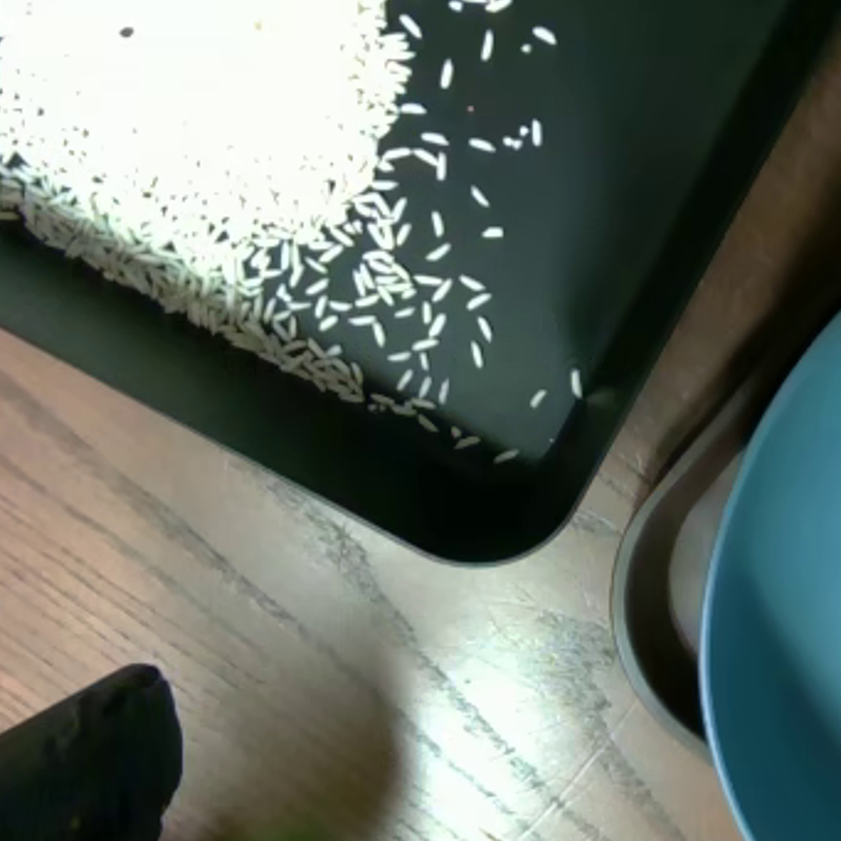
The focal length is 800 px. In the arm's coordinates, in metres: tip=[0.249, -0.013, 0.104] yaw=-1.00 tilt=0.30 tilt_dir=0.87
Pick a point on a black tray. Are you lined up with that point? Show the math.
Black tray: pixel (664, 87)
Spot straight below the gripper: (570, 516)
Error right in the image: about 0.019 m
Error up in the image: about 0.094 m
Image right, in the arm's axes = (cos(yaw), sin(yaw)) = (cos(-1.00), sin(-1.00)) = (0.540, -0.841)
Image up, in the arm's axes = (-sin(yaw), cos(yaw)) = (0.841, 0.540)
Move = error right * image right + error up * image up = 0.019 * (0.540, -0.841) + 0.094 * (0.841, 0.540) = (0.089, 0.035) m
Goal = tip + move = (0.249, -0.013) + (0.089, 0.035) = (0.338, 0.022) m
Distance to move = sqrt(0.089^2 + 0.035^2) = 0.096 m
Lined up (within 0.02 m)? 0.096 >= 0.02, so no
